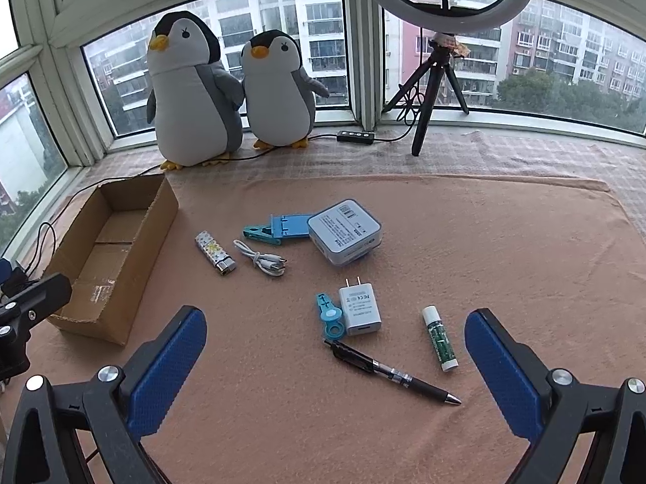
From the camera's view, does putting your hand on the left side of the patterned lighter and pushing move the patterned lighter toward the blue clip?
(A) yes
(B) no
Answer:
(A)
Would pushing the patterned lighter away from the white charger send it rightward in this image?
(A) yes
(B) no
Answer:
(B)
